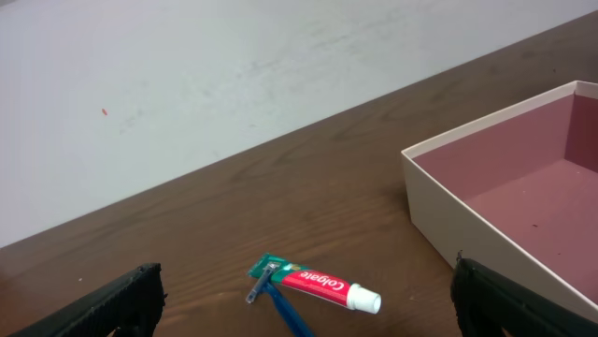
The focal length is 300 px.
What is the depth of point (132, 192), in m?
0.612
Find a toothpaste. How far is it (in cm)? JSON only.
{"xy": [293, 275], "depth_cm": 29.4}
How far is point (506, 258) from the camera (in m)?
0.179
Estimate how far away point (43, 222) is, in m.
0.595
